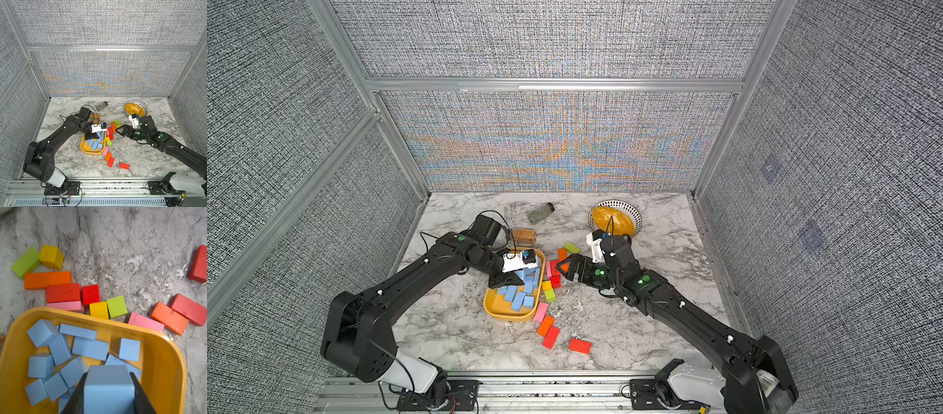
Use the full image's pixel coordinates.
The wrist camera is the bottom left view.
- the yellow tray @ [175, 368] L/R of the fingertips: right
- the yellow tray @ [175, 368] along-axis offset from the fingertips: 4 centimeters
